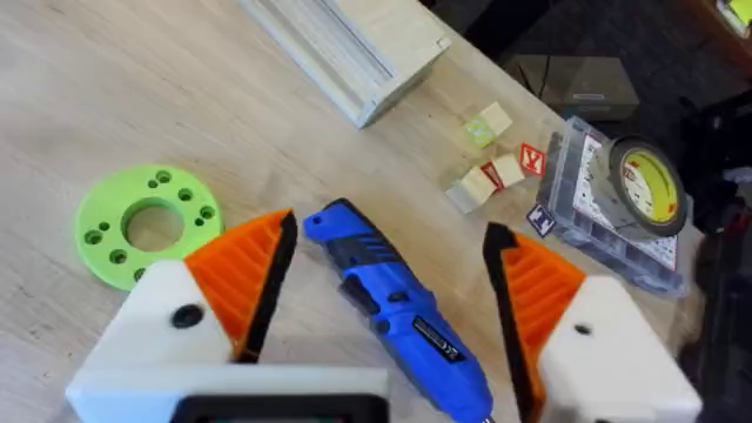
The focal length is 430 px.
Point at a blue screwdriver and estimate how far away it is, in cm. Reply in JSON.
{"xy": [400, 311], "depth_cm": 31.5}
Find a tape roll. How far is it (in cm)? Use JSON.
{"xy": [617, 194], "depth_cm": 42.2}
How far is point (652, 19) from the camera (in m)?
2.421
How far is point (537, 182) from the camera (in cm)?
46.8
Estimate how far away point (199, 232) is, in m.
0.298
